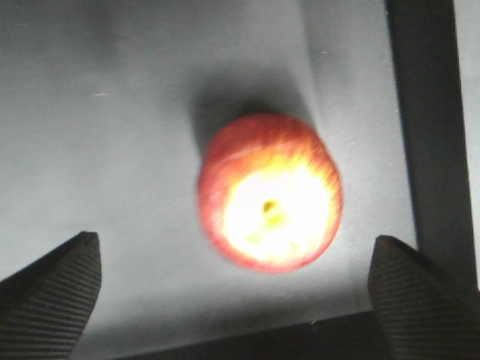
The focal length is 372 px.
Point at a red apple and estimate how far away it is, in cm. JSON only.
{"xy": [270, 191], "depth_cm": 16.5}
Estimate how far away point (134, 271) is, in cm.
26.0
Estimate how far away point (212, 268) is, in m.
0.255
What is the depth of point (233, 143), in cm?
17.3
